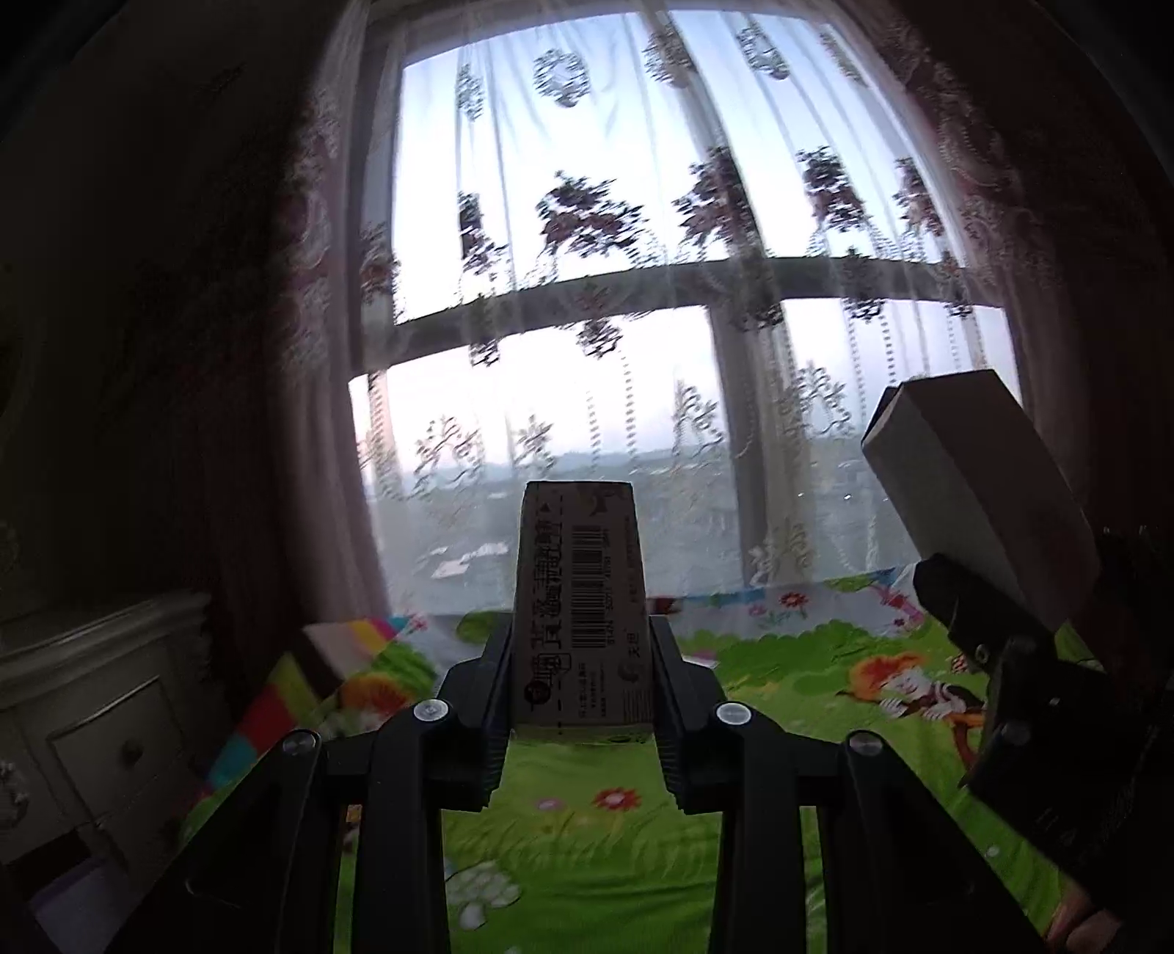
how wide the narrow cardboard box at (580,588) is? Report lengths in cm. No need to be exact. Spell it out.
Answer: three centimetres
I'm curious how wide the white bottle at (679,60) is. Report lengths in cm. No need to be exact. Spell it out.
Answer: not in this picture
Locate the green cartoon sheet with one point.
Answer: (588,845)
